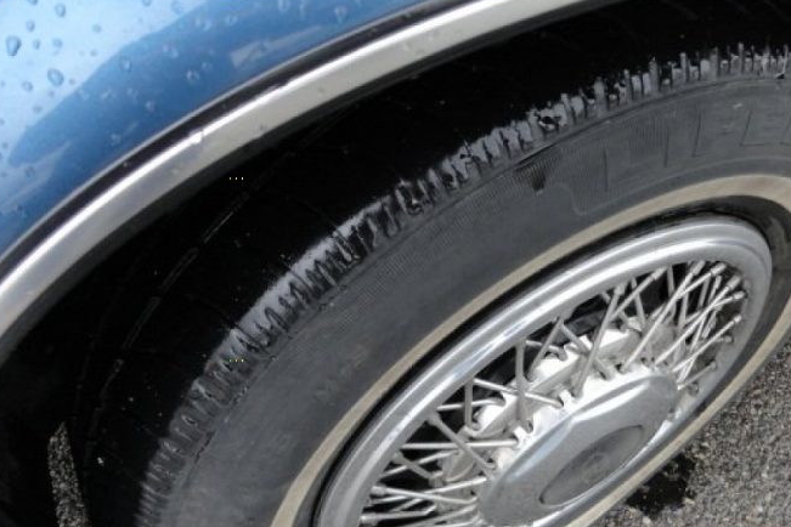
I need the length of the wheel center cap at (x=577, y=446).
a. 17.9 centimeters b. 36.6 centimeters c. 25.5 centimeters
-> a
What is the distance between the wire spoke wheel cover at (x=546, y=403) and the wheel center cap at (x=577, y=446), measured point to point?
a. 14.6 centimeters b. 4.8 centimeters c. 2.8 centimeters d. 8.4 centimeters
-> b
